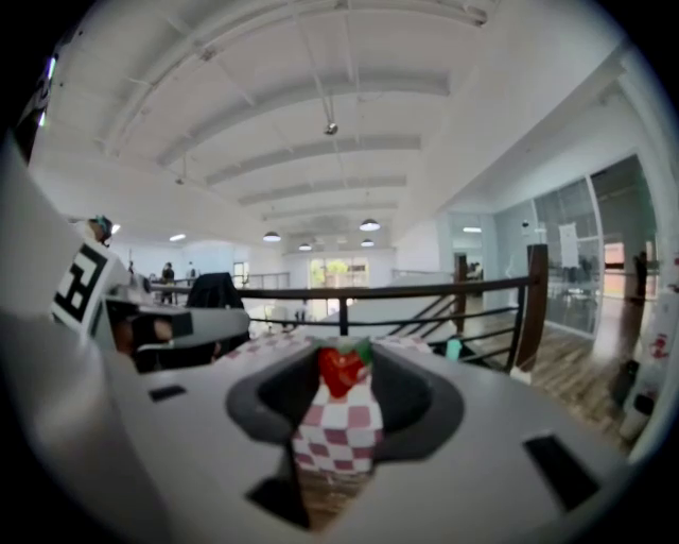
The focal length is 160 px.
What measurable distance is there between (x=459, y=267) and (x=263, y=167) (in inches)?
178.56

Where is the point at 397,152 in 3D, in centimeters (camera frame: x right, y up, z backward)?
(121.9, 263.6, -306.4)

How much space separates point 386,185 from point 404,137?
1.661 meters

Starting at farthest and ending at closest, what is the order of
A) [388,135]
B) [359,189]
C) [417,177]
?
[359,189] → [417,177] → [388,135]

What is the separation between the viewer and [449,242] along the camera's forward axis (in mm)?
3159

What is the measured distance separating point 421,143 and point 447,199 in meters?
1.610

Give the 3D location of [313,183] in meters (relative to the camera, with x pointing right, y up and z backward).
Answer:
(-0.922, 2.624, -4.532)

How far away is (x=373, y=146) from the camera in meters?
2.867

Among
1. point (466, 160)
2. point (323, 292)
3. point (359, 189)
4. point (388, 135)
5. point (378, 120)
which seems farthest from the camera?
point (359, 189)

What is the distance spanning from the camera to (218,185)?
12.298 ft

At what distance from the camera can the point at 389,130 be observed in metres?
2.480

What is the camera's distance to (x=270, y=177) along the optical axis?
3970mm

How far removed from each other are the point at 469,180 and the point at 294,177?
13.833ft

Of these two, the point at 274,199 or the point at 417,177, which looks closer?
the point at 417,177

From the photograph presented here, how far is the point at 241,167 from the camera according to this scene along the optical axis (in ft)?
10.670

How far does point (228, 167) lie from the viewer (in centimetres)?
317.3

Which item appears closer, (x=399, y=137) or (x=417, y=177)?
(x=399, y=137)

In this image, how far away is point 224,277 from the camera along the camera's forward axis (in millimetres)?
889

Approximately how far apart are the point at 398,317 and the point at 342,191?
4.107m

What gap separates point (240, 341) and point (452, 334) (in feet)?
9.223

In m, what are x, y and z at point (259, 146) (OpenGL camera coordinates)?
(-1.806, 2.632, -2.705)

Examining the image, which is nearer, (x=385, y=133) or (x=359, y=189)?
(x=385, y=133)

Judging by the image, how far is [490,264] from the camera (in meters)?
3.017
